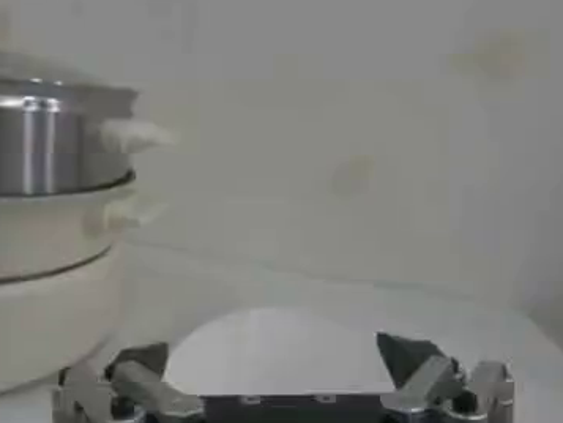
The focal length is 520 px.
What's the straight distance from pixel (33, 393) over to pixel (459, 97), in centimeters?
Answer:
In the real scene, pixel (33, 393) and pixel (459, 97) are separated by 58.5 centimeters, point to point.
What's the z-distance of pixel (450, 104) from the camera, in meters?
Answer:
The camera sees pixel (450, 104) at a depth of 0.677 meters.
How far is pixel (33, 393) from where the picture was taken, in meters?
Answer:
The estimated depth of pixel (33, 393) from the camera is 0.365 meters.
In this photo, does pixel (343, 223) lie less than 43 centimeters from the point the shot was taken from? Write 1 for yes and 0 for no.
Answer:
0
